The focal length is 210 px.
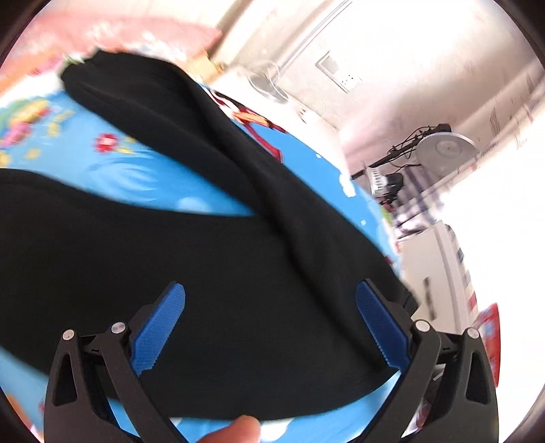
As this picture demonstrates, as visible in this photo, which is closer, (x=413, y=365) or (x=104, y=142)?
(x=413, y=365)

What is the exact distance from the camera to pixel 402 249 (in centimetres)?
57.3

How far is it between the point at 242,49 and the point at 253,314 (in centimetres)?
81.2

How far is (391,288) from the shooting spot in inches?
13.16

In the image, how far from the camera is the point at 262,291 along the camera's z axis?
0.708ft

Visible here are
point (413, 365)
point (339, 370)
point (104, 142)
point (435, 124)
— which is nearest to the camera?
point (413, 365)

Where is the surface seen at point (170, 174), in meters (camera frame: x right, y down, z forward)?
(-0.120, -0.059, 0.223)

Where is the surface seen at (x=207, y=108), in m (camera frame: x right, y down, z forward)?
(-0.101, -0.185, 0.286)

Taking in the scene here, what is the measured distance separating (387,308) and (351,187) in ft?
1.56

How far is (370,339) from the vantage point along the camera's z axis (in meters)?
0.26

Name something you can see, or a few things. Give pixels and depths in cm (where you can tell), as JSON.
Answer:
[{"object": "white cabinet", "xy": [429, 266], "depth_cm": 46.9}, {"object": "stand", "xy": [442, 150], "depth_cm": 56.9}, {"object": "pink pillow", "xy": [136, 30]}, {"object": "blue cartoon bedsheet", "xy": [136, 170], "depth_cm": 19.8}]

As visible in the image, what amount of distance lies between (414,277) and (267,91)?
71.5cm

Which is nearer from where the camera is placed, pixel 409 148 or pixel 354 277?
pixel 354 277

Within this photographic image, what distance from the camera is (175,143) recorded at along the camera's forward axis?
0.23 m

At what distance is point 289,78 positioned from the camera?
651 millimetres

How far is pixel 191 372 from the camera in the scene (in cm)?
13.4

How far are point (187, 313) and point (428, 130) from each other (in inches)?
37.13

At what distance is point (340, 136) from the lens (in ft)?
2.75
